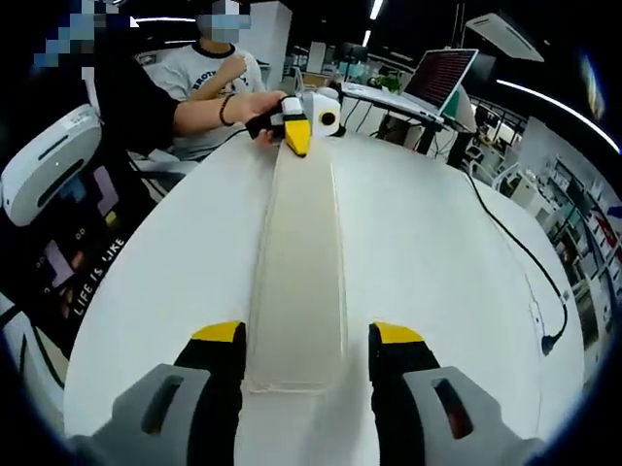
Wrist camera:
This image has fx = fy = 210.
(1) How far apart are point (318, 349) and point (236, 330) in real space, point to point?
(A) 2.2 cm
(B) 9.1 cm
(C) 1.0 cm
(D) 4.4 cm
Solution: D
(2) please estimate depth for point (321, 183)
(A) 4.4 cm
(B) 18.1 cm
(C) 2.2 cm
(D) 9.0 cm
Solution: B
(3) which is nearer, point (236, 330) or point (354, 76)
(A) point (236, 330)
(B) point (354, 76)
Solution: A
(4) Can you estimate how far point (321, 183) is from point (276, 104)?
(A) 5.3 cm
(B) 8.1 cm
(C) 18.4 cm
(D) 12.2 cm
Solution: C
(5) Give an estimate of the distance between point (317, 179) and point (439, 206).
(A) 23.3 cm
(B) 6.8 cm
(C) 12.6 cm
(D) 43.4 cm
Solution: A
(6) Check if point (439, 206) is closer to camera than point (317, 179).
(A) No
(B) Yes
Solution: A
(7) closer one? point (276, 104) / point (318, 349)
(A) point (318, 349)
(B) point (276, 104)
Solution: A
